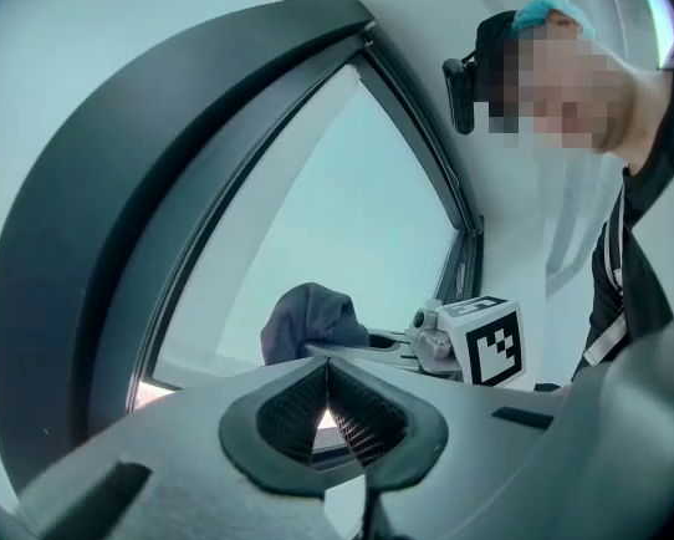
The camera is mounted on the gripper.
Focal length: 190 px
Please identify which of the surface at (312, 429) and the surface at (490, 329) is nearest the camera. The surface at (312, 429).
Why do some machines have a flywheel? A flywheel stores rotational energy and helps keep the machine's speed steady.
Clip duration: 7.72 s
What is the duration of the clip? 7.72 seconds
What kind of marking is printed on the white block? It has a black and white square pattern, like a blocky coded marker.
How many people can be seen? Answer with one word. One
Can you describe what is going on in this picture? A wide-angle camera looks out over a gripper with dark, ridged finger pads, with a large window in a dark frame behind it. A dark, crumpled piece of fabric is at the far end of the gripper's view, near a white block with a printed marker. On the right, a person with a blurred face wears a head-mounted device and dark clothing.
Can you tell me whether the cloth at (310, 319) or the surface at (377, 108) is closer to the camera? The cloth at (310, 319).
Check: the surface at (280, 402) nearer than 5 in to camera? Yes.
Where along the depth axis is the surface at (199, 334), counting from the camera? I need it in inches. 10.1 in.
